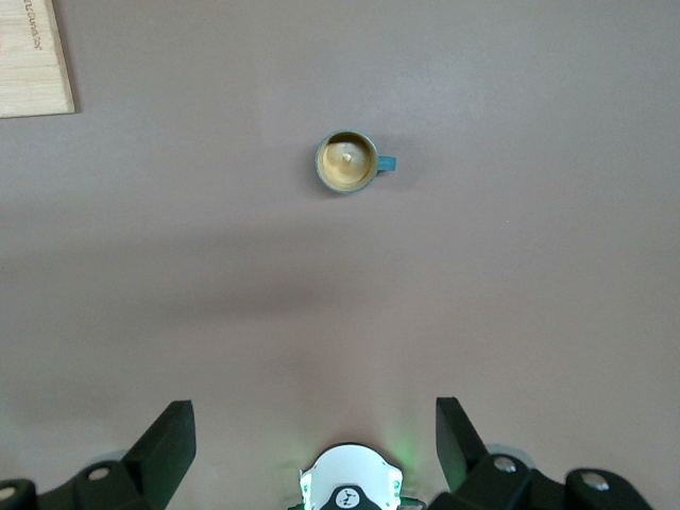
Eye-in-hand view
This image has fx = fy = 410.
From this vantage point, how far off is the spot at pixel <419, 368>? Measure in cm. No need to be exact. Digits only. 71
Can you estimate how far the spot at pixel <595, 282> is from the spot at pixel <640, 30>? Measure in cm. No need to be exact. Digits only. 37
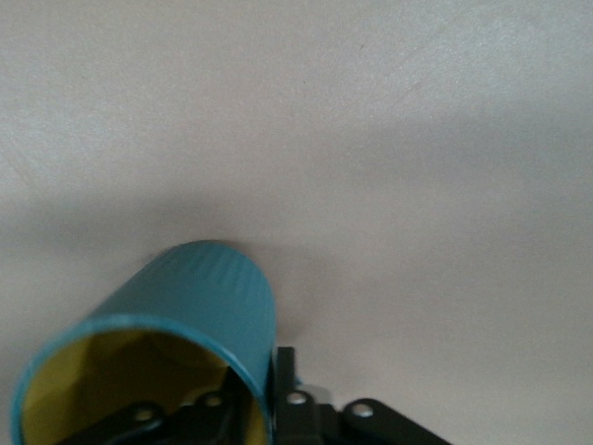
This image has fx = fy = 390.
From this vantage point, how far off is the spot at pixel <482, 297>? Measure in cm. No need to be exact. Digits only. 22
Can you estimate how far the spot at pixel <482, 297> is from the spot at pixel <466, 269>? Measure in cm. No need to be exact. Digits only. 2
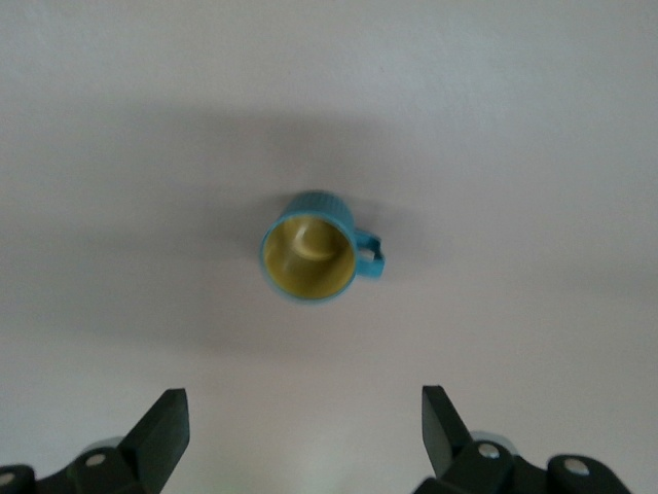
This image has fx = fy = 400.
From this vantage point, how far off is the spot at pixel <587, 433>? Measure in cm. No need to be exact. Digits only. 49
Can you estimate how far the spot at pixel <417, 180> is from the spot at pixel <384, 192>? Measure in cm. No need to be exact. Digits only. 4
